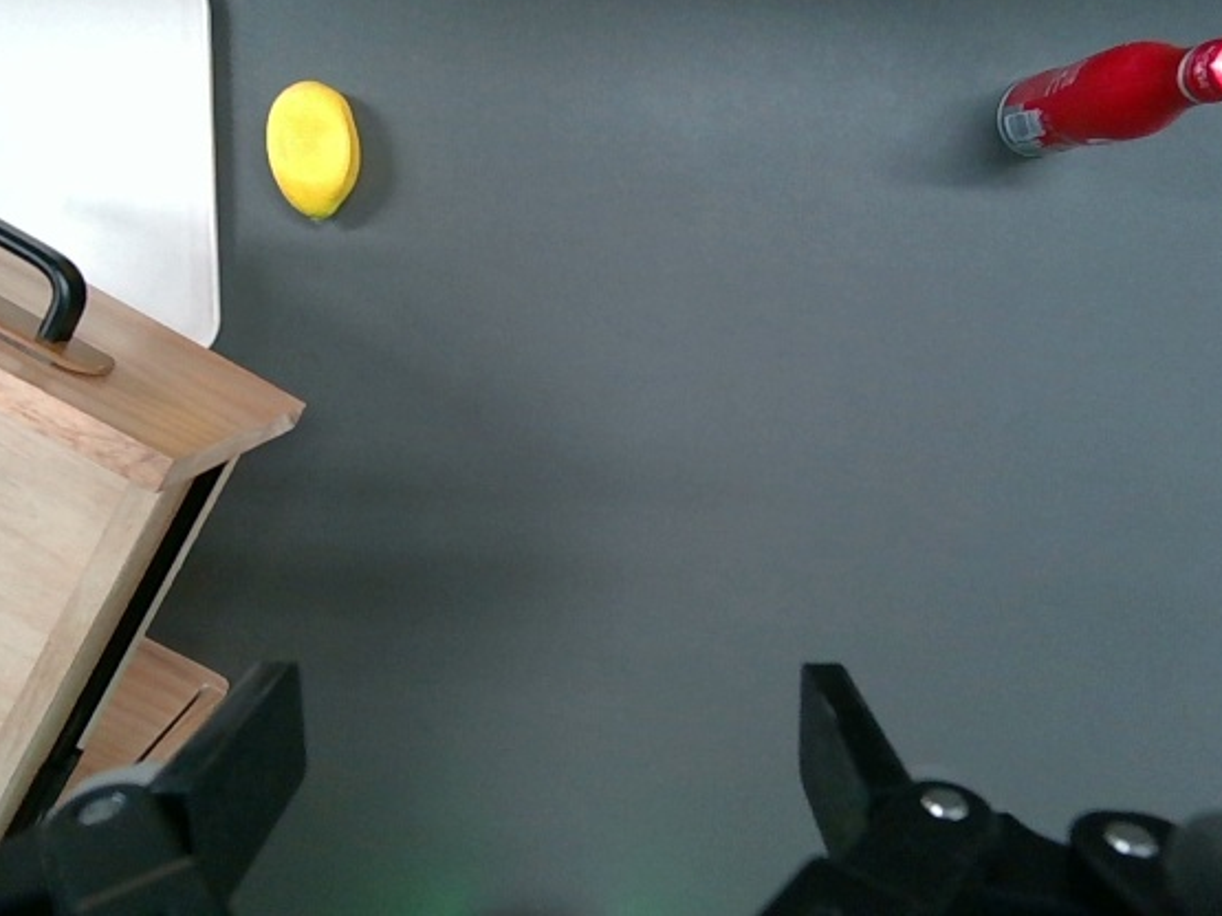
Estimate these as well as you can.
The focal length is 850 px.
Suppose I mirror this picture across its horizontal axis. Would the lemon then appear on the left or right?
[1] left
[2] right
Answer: 1
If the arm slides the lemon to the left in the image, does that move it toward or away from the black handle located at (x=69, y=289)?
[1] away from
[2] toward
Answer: 2
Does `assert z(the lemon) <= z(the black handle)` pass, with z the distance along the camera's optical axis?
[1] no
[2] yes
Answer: 1
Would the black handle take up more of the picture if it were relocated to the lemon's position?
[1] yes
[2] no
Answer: 2
